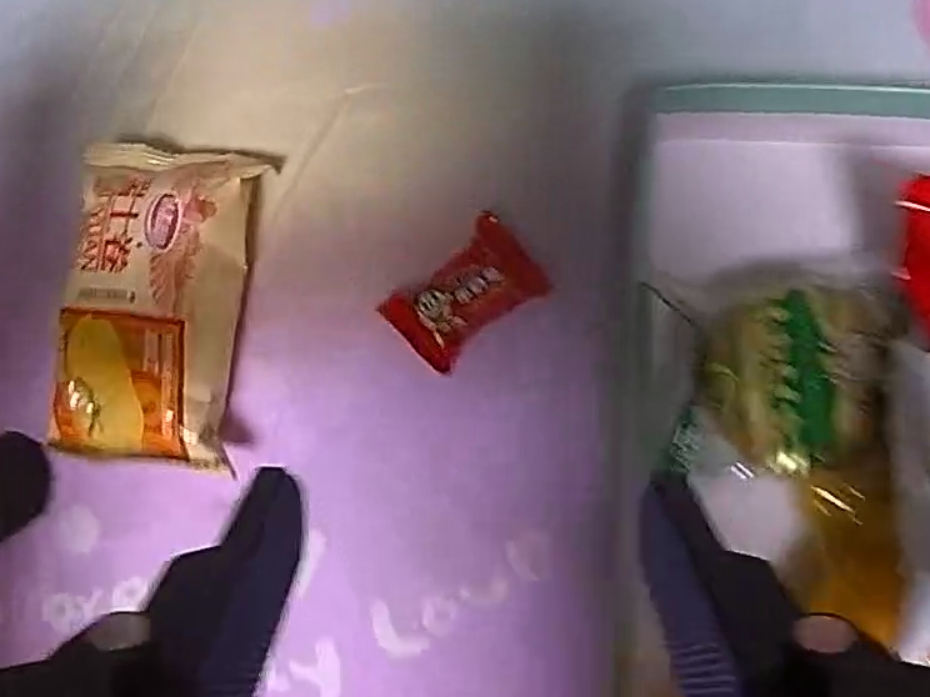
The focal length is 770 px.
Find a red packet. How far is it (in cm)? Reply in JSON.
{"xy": [488, 277], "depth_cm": 21.4}
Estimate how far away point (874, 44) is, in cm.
21.4
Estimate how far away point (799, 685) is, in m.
0.07
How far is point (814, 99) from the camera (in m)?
0.19
